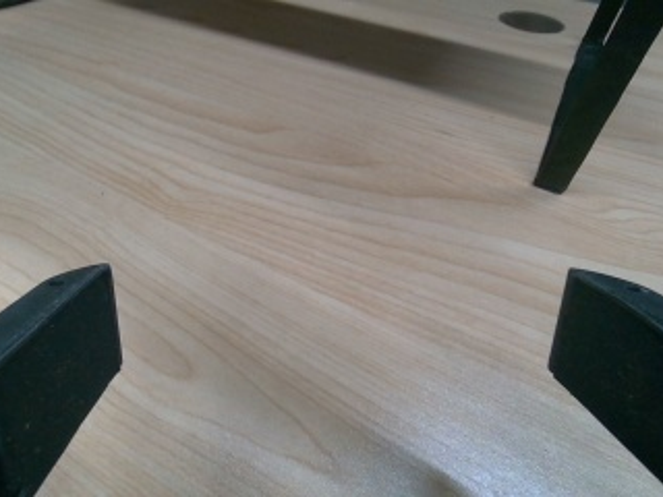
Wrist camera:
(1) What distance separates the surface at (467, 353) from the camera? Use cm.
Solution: 11
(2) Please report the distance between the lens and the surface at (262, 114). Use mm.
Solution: 181
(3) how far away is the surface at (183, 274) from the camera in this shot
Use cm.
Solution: 12
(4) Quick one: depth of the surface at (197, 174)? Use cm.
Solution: 15
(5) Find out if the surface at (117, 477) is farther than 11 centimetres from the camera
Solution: No.
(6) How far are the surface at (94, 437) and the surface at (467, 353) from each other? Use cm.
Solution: 8
